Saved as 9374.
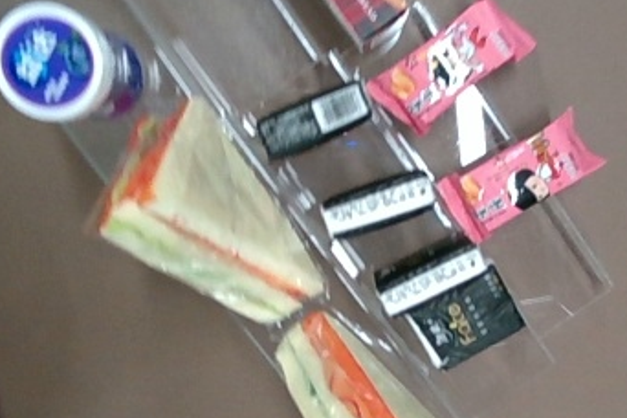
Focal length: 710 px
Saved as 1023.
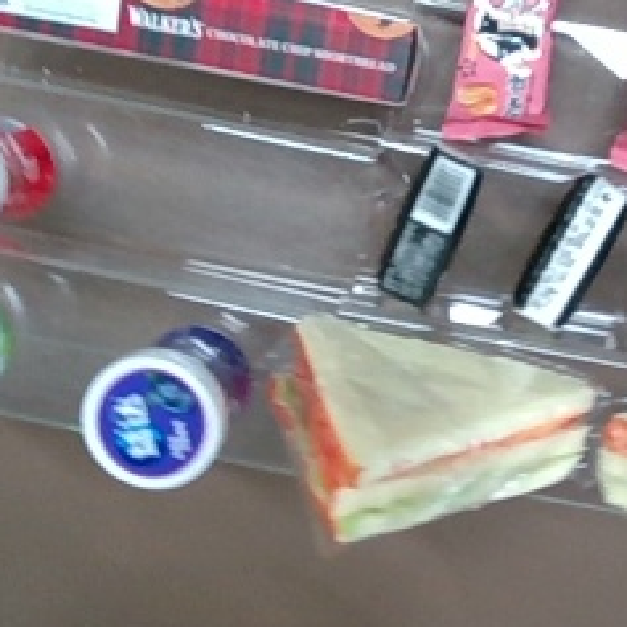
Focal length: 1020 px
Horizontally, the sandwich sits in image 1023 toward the right.
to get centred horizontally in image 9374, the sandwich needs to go right.
